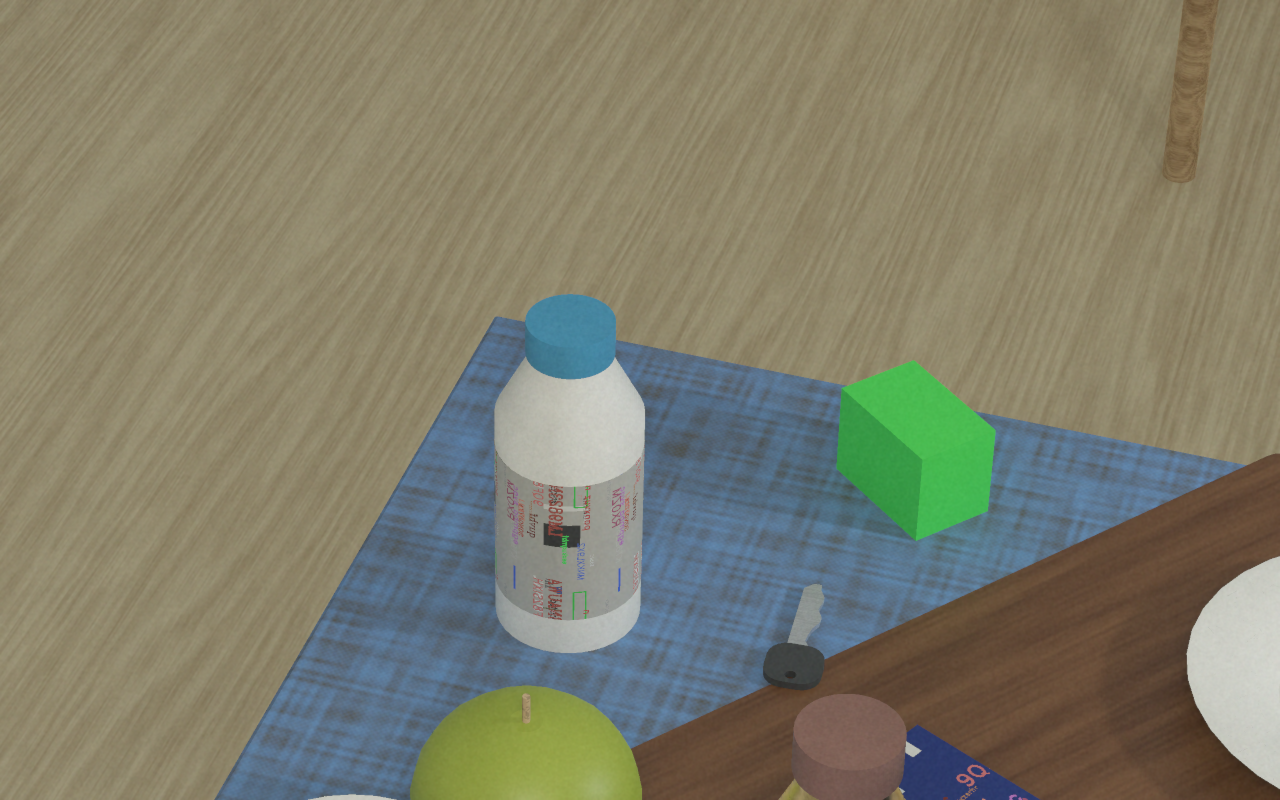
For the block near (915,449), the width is 0.2 ft.
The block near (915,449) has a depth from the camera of 4.3 ft.
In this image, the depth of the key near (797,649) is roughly 4.2 ft.
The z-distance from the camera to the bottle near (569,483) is 4.0 ft.
